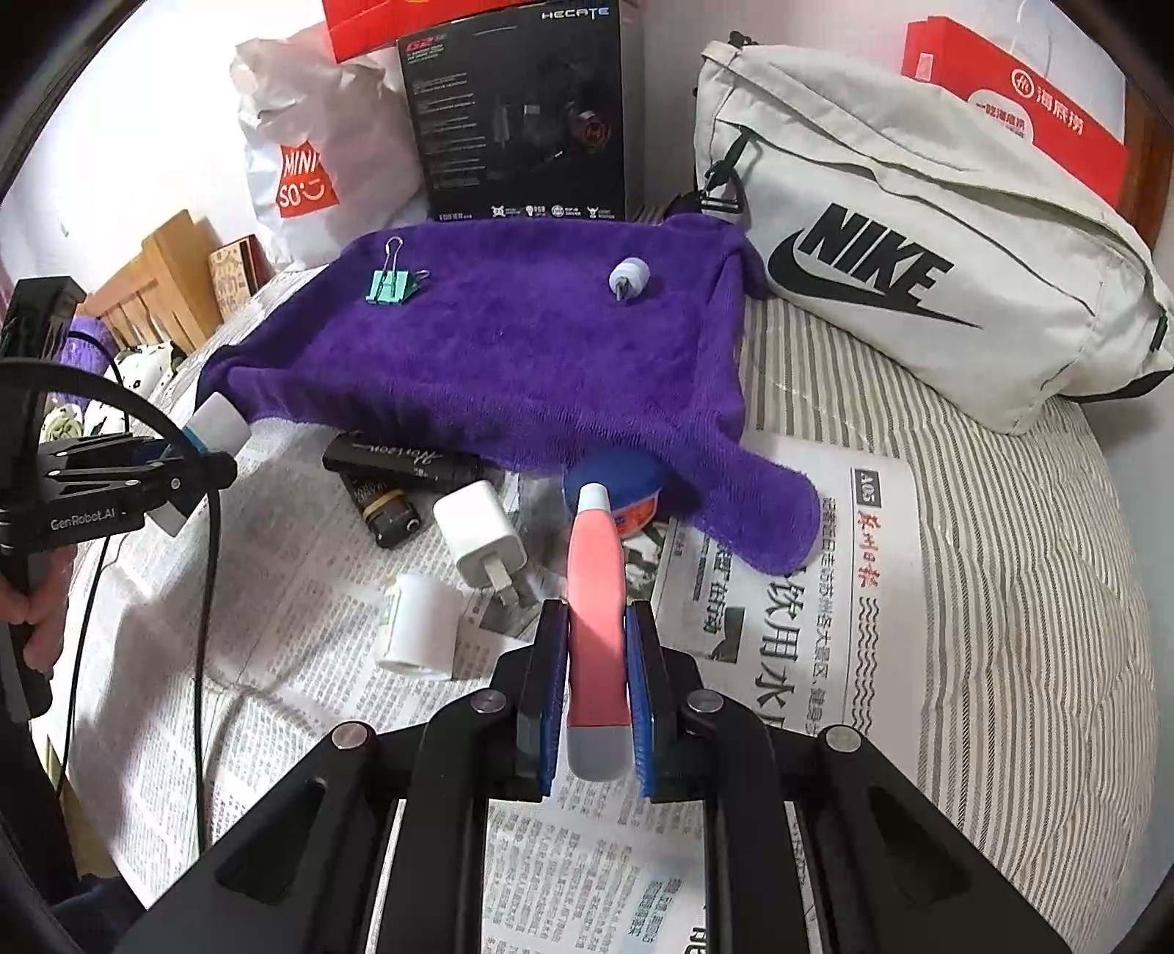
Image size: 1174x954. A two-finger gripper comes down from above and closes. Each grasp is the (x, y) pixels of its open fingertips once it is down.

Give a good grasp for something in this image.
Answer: [[606, 280], [654, 298]]

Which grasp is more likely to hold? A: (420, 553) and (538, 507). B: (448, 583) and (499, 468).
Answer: A

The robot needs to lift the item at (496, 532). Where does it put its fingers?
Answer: [[420, 534], [556, 567]]

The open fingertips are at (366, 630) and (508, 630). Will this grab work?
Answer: Yes

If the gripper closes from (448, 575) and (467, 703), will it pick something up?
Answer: No

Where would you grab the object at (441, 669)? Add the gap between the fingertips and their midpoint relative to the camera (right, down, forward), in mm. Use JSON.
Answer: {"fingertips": [[375, 591], [509, 693]], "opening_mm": 71, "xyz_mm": [-59, 51, 152]}

